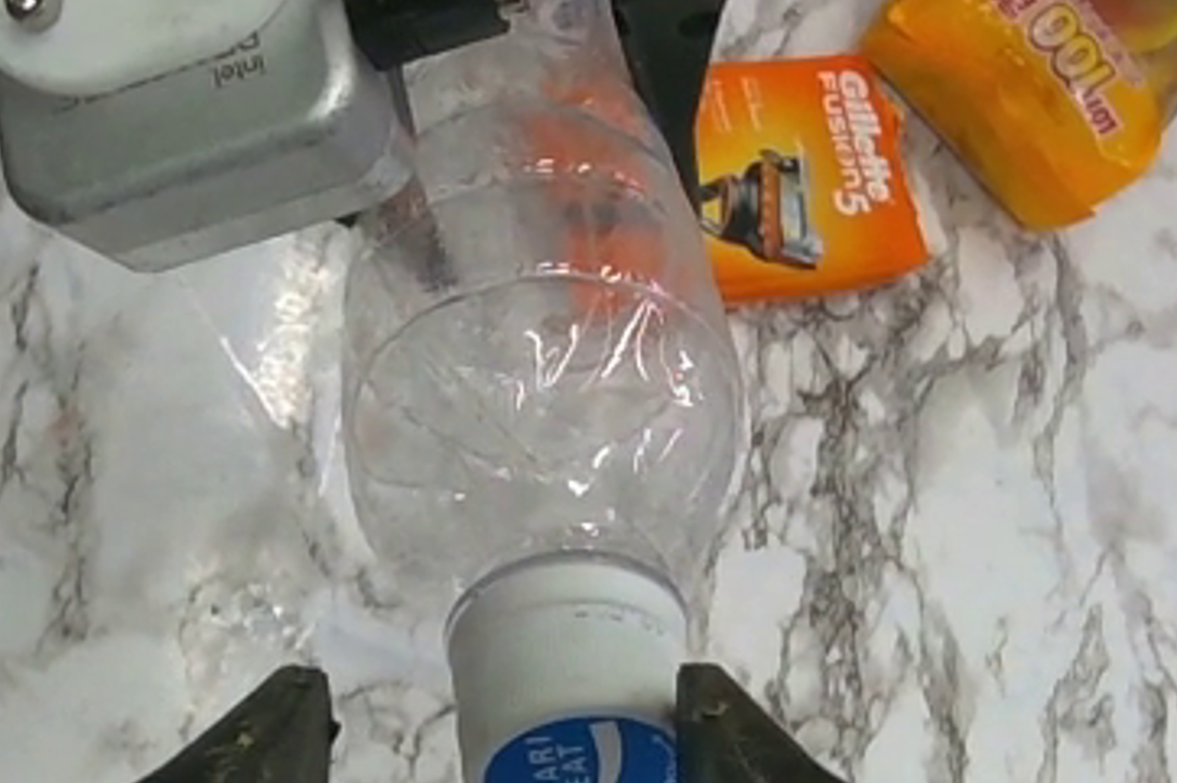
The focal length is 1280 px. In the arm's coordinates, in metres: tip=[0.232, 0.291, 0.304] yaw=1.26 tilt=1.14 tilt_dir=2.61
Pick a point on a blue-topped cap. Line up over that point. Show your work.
Blue-topped cap: pixel (577, 726)
Where the gripper would land: (499, 698)
Gap right in the image ≈ 0.007 m
Gap up in the image ≈ -0.003 m
Image right, in the arm's axes = (cos(yaw), sin(yaw)) = (cos(1.26), sin(1.26)) = (0.306, 0.952)
Image up, in the arm's axes = (-sin(yaw), cos(yaw)) = (-0.952, 0.306)
Move = gap right · image right + gap up · image up = 0.007 · (0.306, 0.952) + (-0.003) · (-0.952, 0.306) = (0.005, 0.006) m
Target = tip + move = (0.232, 0.291) + (0.005, 0.006) = (0.237, 0.297) m
Distance to move = √(0.005² + 0.006²) = 0.008 m
Lined up before the move (within 0.02 m)? 0.008 < 0.02, so yes
